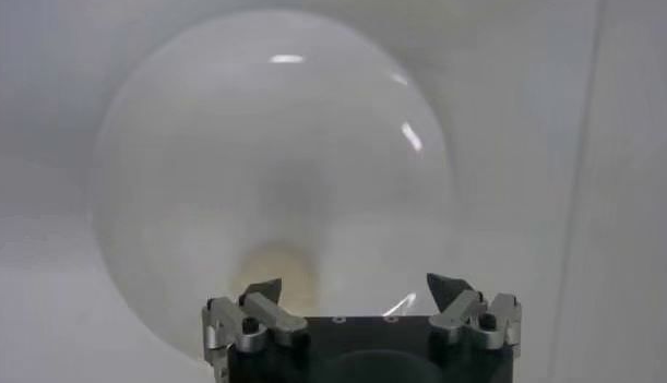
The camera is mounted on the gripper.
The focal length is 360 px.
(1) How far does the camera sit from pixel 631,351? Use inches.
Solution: 19 in
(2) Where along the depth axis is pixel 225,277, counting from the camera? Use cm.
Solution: 32 cm
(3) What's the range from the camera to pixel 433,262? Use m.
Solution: 0.38 m
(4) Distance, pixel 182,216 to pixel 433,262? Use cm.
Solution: 25 cm
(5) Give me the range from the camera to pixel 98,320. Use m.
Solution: 0.30 m
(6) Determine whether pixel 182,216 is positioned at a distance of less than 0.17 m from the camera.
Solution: No
